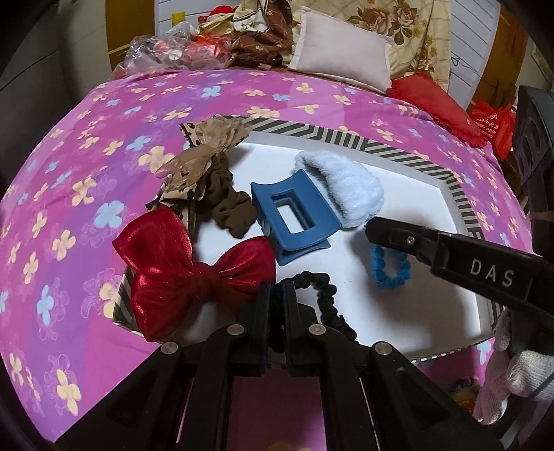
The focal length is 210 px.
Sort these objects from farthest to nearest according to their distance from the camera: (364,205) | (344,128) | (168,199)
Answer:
(344,128) > (364,205) > (168,199)

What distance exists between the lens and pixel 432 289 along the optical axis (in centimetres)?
16.0

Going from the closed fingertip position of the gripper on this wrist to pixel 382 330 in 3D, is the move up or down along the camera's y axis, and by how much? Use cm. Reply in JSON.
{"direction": "down", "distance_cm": 4.0}

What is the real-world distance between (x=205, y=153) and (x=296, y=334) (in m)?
0.134

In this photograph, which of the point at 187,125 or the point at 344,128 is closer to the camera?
the point at 187,125

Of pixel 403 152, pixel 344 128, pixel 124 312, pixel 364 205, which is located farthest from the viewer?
pixel 344 128

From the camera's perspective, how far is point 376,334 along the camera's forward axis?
0.446ft

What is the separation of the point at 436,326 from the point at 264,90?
0.466 m

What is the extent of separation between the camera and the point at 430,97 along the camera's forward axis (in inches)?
18.83

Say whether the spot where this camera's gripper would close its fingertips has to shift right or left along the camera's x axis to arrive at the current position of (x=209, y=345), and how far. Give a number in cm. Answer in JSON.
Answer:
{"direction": "left", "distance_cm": 2.4}

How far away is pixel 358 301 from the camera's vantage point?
0.150 metres

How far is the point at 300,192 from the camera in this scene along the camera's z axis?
0.166m

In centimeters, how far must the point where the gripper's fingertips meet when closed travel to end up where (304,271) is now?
3.1

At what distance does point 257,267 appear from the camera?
139mm

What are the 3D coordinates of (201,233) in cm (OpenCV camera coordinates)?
(-6.2, 0.0, 16.7)

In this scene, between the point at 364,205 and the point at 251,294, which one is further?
the point at 364,205

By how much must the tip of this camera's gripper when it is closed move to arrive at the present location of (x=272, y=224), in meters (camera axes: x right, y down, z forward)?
(-0.003, -0.040, 0.014)

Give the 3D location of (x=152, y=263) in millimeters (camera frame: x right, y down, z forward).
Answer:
(-74, 18, 109)

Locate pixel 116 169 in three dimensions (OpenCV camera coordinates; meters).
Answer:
(-0.202, -0.079, 0.201)

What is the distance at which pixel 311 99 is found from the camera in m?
0.350

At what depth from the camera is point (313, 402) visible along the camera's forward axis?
0.353 ft

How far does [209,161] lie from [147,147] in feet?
0.531

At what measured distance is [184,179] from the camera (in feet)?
0.421

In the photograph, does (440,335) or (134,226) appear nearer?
(134,226)

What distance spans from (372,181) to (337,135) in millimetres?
82

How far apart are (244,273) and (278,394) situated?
0.086 m

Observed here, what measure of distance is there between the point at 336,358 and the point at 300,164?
167 millimetres
